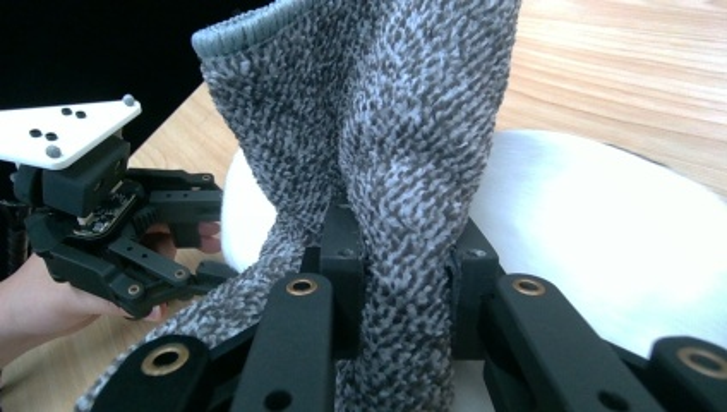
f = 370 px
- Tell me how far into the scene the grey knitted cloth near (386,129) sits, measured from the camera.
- About 0.080 m
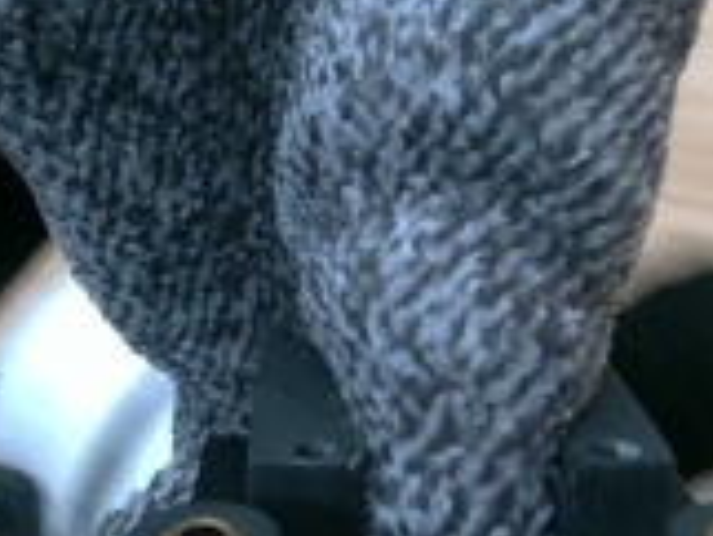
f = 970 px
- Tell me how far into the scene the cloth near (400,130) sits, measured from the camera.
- About 0.082 m
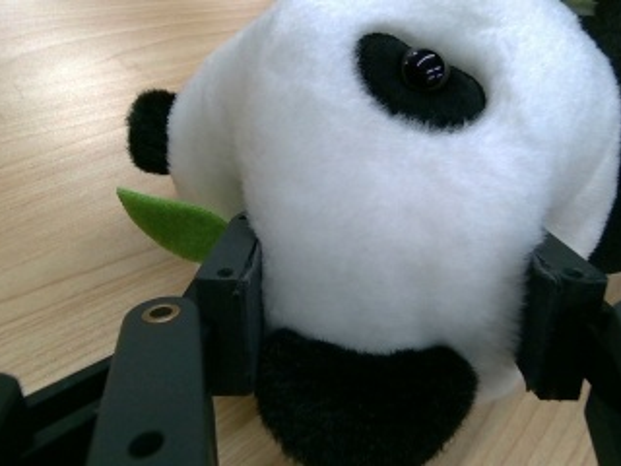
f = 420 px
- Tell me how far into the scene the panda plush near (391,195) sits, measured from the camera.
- About 0.084 m
